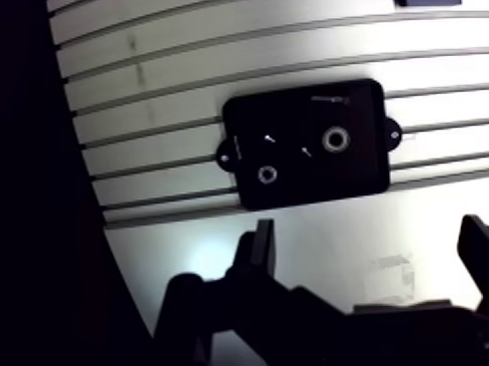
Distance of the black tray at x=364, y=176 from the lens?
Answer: 50.0 cm, roughly.
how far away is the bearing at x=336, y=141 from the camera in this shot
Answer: Roughly 48.3 cm from the viewpoint.
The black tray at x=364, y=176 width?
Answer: I'd say 15.3 cm.
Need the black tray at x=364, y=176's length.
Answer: That's around 24.3 cm.
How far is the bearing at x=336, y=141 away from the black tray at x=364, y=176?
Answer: Straight line: 6.1 cm.
